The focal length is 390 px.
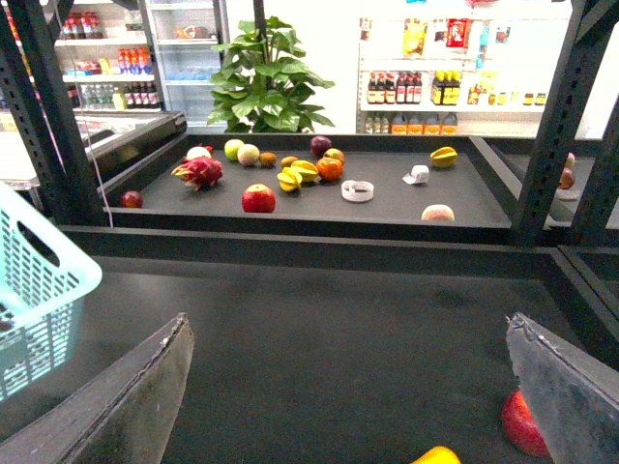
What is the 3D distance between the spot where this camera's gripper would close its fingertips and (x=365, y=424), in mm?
506

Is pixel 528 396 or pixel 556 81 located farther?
pixel 556 81

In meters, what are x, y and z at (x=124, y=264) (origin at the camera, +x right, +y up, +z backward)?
(-0.435, -0.065, -0.897)

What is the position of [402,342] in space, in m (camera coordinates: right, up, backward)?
(0.161, -0.184, -0.666)

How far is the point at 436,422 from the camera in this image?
1.761ft

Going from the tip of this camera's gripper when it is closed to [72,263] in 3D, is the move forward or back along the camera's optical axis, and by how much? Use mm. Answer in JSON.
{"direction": "forward", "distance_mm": 393}

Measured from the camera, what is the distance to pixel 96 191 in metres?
0.954

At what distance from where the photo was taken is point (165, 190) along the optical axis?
4.142 feet

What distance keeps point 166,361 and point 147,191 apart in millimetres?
1290

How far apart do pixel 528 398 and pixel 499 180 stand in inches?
46.18

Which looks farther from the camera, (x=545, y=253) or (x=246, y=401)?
(x=545, y=253)

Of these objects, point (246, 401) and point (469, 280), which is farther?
point (469, 280)

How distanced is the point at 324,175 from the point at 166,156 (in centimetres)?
59.7

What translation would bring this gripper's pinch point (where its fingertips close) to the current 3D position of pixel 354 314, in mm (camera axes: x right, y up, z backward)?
(77, -126, -631)

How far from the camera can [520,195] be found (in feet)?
2.617

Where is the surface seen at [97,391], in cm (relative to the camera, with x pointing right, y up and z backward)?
(-4.0, -2.9, -7.2)

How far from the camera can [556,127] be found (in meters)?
0.688

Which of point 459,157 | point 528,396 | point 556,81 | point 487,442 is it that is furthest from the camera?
point 459,157

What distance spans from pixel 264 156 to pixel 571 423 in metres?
1.405

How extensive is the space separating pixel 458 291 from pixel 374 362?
262 millimetres

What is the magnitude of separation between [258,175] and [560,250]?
0.926 metres

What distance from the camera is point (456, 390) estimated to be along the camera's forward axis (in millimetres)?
581

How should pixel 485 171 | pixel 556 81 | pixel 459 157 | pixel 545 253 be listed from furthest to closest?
pixel 459 157
pixel 485 171
pixel 545 253
pixel 556 81

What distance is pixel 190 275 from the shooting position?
2.809 feet

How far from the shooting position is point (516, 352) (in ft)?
0.314

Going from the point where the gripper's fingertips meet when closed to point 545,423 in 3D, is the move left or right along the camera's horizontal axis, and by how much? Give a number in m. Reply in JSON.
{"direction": "right", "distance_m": 0.045}

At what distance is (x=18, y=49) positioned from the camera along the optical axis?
0.762m
